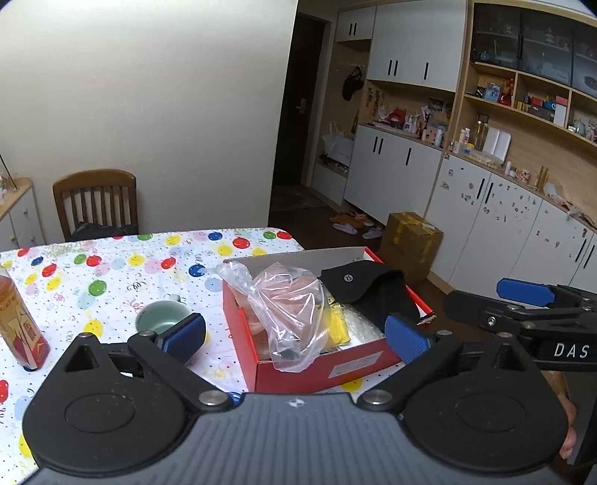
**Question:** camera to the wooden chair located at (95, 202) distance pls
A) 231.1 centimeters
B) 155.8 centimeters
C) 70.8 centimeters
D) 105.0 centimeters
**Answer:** D

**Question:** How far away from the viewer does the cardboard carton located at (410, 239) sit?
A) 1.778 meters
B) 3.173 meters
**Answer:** A

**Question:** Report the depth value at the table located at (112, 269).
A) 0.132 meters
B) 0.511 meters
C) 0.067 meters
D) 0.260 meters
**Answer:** B

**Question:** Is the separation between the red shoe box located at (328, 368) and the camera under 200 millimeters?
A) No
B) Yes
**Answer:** A

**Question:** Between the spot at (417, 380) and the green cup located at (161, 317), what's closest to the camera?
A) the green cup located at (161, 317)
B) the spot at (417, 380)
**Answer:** B

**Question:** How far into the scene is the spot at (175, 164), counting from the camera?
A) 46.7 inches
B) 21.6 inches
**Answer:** A

